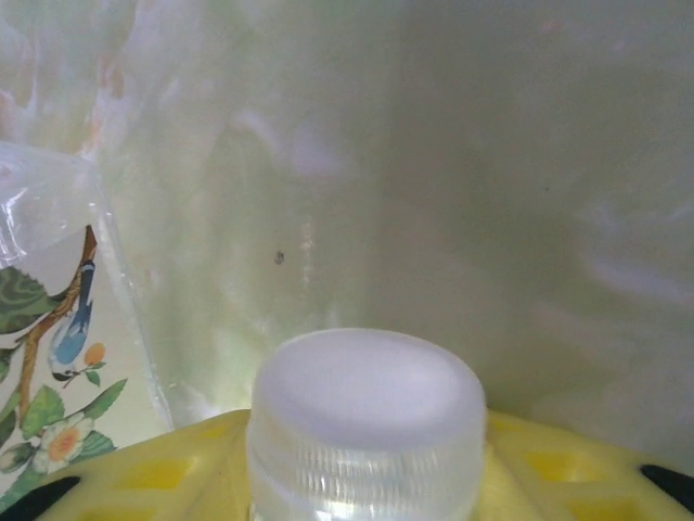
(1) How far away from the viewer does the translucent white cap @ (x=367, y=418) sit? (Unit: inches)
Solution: In camera coordinates, the translucent white cap @ (x=367, y=418) has a depth of 3.0 inches.
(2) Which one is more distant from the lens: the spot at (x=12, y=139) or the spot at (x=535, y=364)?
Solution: Given the spot at (x=12, y=139) and the spot at (x=535, y=364), the farther one from the lens is the spot at (x=12, y=139).
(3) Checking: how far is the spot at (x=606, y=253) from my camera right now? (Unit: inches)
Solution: The distance from the camera to the spot at (x=606, y=253) comes out to 2.6 inches.
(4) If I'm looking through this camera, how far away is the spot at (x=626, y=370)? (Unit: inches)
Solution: The camera sees the spot at (x=626, y=370) at a depth of 2.8 inches.
